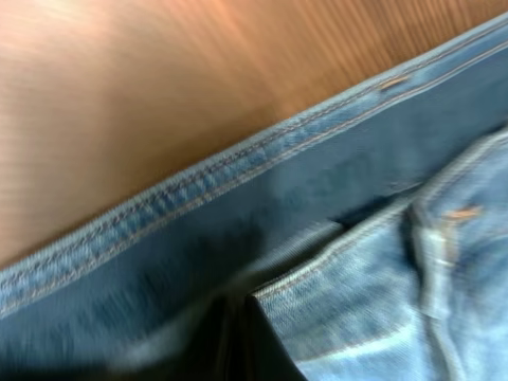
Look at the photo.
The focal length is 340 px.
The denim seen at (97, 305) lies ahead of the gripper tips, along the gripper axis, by 6 mm.
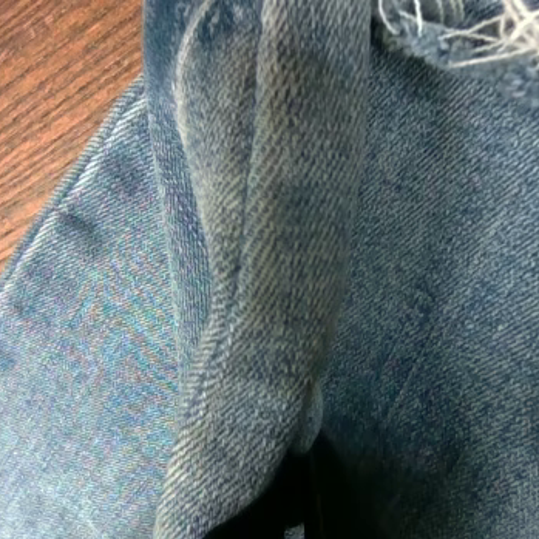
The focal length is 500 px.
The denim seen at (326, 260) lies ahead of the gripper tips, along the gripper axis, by 10 mm.
